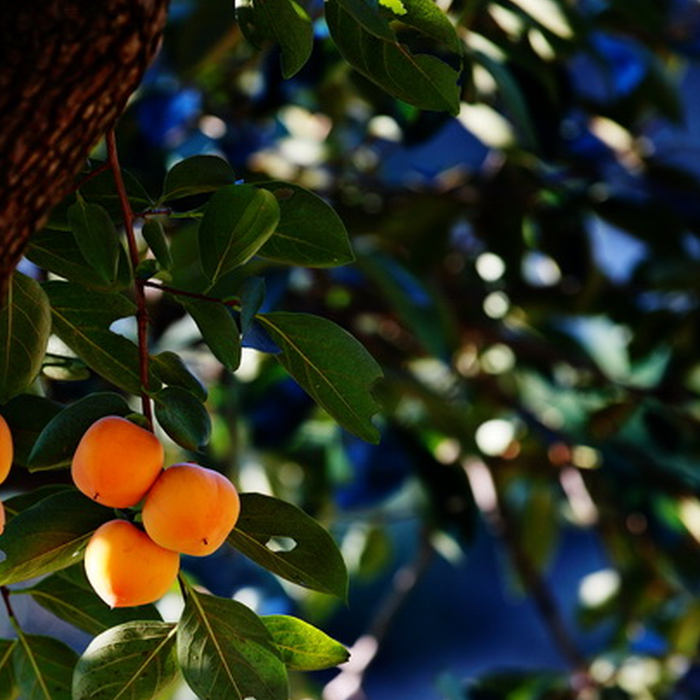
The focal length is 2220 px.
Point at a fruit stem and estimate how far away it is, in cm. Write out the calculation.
Location: (135, 277)
Edge pixels: (111, 128), (152, 429)
Span in the image = sqrt((152 - 111)**2 + (429 - 128)**2) = 304 px
Physical span ~ 17.3 cm
Depth = focal length * physical span / span in the image = 2220 * 17.3 / 304 = 126.3 cm
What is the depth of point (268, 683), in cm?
126.7
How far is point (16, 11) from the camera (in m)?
1.210
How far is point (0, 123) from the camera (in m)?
1.222
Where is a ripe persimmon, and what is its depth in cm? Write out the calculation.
Location: (128, 566)
Edge pixels: (87, 545), (170, 586)
Span in the image = sqrt((170 - 87)**2 + (586 - 545)**2) = 93 px
Physical span ~ 5.3 cm
Depth = focal length * physical span / span in the image = 2220 * 5.3 / 93 = 126.5 cm
